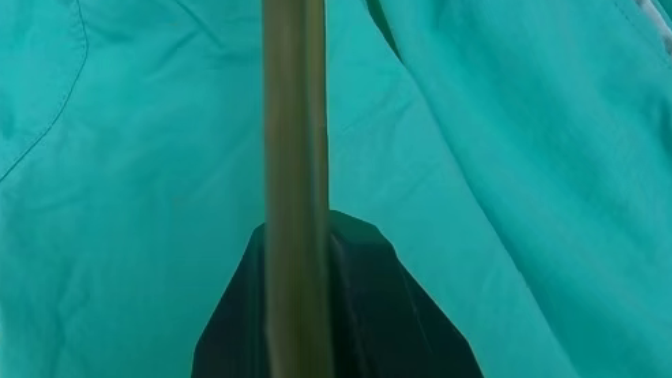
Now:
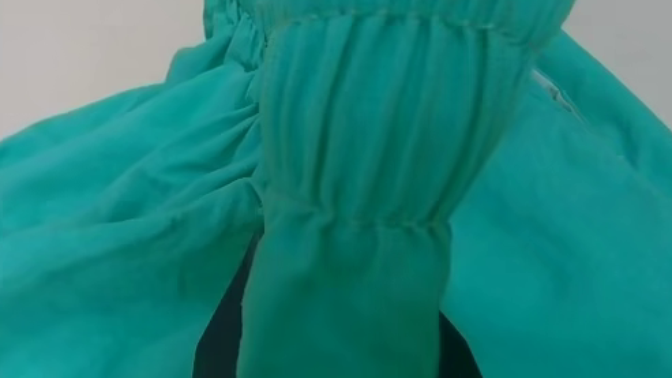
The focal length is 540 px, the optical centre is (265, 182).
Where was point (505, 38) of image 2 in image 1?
moved
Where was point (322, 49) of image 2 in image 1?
moved
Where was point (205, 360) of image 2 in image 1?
on the gripper
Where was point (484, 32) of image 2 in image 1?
moved
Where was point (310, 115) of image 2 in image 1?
moved
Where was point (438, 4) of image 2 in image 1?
moved
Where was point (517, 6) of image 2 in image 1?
moved
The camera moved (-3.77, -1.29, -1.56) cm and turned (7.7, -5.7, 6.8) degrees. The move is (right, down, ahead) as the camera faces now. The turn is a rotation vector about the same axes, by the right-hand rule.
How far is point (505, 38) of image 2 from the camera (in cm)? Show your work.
In image 1: it moved, so can't triangulate
Estimated depth ≈ 5.6 cm
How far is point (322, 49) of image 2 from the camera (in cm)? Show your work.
In image 1: it moved, so can't triangulate
Estimated depth ≈ 5.8 cm
